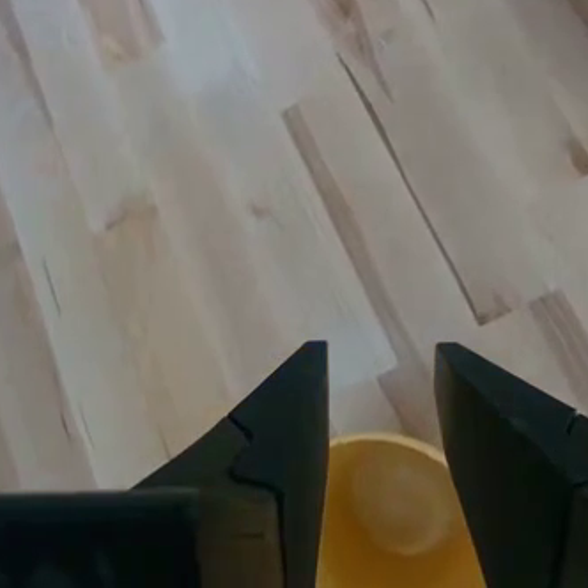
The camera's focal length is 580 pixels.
Q1. How far must the fingertips go to be at the yellow cup?
A1. 0.204 m.

